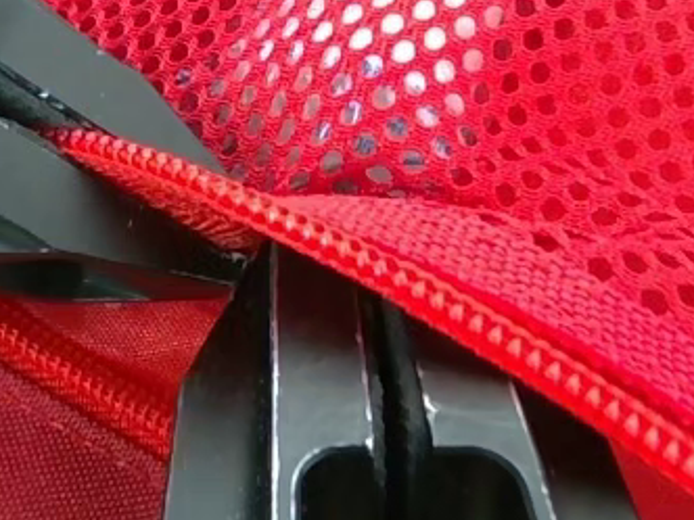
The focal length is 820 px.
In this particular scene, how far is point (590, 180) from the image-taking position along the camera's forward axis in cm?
9.8

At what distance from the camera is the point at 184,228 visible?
0.274ft

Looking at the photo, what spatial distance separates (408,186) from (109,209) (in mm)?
34

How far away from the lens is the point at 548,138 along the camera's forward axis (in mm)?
96

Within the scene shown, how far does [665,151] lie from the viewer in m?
0.098

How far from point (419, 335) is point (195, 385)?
18 mm

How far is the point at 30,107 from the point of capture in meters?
0.073

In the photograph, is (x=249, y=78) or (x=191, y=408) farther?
(x=249, y=78)

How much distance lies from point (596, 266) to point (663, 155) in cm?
1.7

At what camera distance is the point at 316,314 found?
69 mm

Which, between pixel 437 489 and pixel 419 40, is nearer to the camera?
pixel 437 489

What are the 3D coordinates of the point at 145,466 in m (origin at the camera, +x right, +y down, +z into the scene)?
(-0.024, 0.025, 0.098)

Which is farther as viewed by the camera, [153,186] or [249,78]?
[249,78]

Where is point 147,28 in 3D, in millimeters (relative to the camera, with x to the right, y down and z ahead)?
(-28, -32, 108)

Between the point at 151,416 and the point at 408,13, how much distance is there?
0.057m

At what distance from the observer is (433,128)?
94 millimetres

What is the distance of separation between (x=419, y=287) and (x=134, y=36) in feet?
0.208

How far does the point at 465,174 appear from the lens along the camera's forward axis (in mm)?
93

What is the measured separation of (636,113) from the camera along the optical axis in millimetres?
98

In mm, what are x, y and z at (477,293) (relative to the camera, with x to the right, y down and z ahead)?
(10, 3, 67)

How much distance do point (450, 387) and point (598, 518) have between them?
13 millimetres
